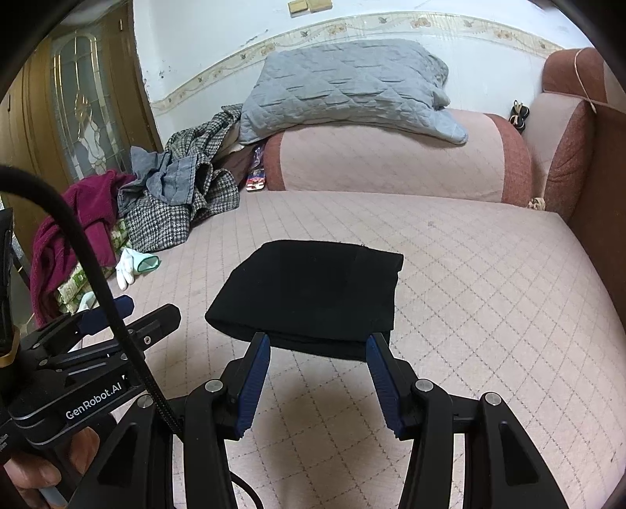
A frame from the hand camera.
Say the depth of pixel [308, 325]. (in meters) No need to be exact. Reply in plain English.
The depth of pixel [308, 325] is 0.23 meters.

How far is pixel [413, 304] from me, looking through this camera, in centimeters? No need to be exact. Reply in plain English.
Pixel [413, 304] is at a depth of 28 centimeters.

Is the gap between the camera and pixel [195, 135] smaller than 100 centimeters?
Yes.

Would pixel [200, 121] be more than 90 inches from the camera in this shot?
No.

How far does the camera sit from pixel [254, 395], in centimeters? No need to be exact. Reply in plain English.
The distance between the lens and pixel [254, 395] is 9 centimeters.

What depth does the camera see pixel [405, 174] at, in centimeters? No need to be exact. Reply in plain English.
Seen from the camera, pixel [405, 174] lies at a depth of 53 centimeters.

